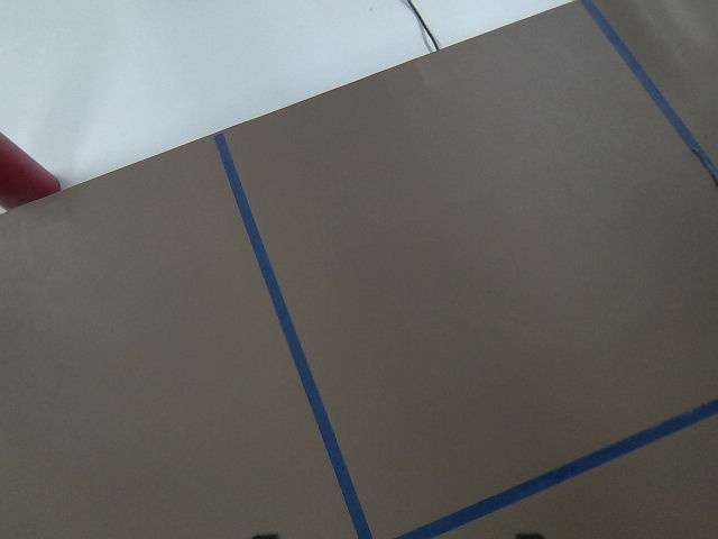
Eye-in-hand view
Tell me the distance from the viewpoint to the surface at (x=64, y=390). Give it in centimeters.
43.6 cm
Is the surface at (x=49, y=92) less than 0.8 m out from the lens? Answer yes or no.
Yes
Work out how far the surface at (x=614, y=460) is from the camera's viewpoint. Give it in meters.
0.394 m
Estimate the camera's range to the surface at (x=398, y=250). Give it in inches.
18.0 in
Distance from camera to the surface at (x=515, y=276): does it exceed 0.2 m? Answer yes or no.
Yes
